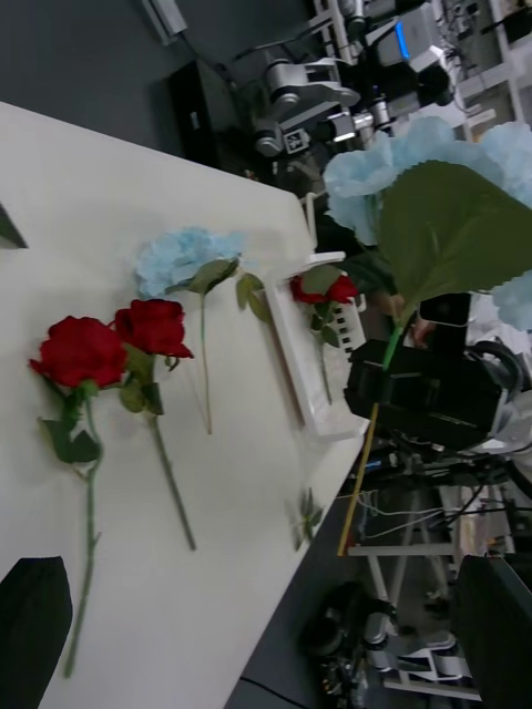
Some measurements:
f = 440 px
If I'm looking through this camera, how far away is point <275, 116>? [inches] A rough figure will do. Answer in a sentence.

The camera is separated from point <275, 116> by 83in.

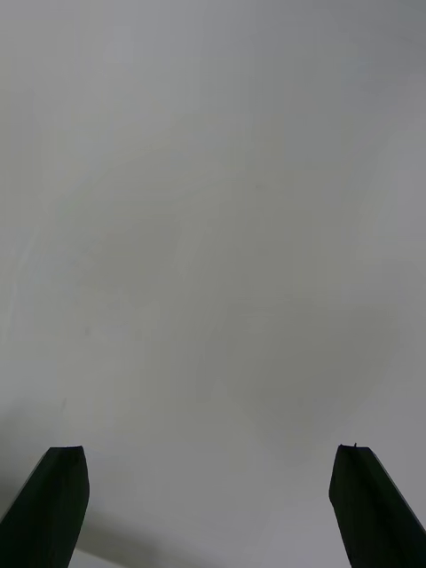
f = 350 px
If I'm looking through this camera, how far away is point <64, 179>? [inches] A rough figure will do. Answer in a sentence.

The camera is separated from point <64, 179> by 10in.

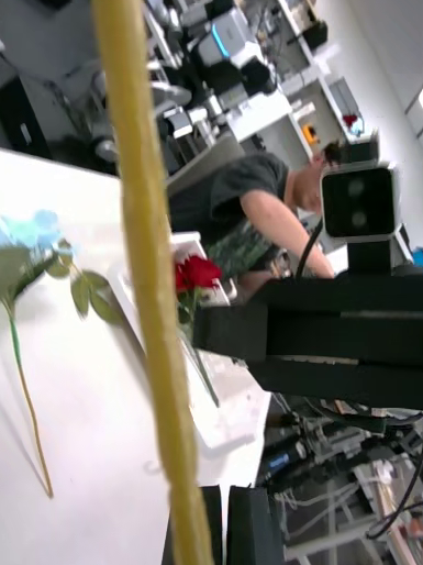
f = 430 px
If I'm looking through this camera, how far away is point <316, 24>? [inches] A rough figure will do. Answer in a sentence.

The camera is separated from point <316, 24> by 207in.

